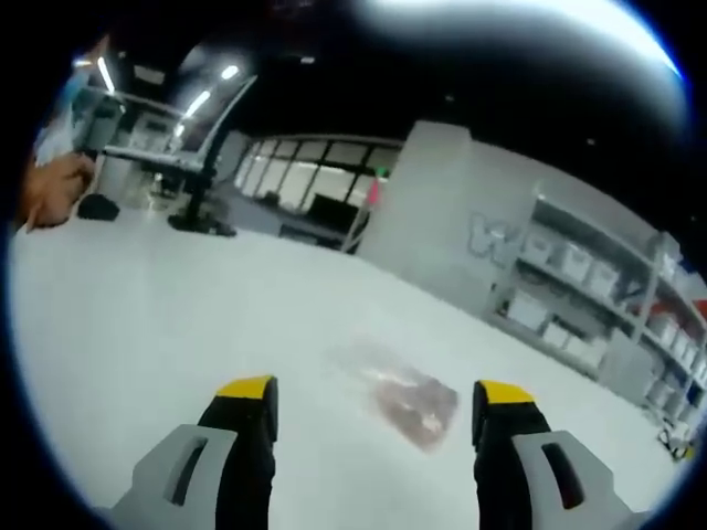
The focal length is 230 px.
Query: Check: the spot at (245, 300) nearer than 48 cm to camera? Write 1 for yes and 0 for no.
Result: 1
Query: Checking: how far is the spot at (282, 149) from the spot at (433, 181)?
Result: It's about 398.6 cm.
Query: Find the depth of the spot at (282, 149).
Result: Estimated at 471.4 cm.
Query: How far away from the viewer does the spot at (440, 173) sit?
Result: 252.1 cm or so.
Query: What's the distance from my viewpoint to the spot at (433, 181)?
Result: Around 255.2 cm.
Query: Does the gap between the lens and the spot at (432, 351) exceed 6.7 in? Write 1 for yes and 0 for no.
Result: 1
